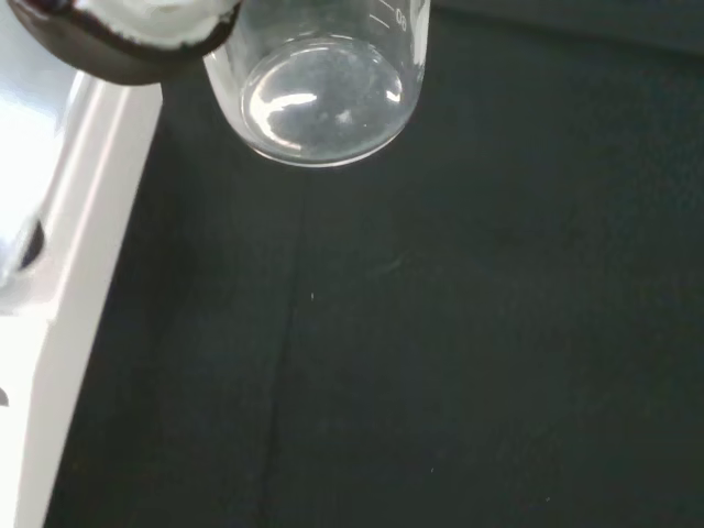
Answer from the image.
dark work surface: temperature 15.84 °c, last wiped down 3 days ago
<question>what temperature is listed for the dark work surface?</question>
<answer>15.84 °c</answer>
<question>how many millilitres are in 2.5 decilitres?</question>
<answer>250 millilitres</answer>
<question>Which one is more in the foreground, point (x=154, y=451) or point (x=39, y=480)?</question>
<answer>Point (x=39, y=480)</answer>
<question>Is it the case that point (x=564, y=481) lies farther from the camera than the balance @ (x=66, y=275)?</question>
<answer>Yes</answer>
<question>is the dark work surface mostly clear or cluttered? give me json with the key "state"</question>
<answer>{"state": "mostly clear"}</answer>
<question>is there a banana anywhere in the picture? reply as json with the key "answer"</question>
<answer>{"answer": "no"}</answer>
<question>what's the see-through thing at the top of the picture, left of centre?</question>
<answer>it's a clear glass beaker with white markings on it.</answer>
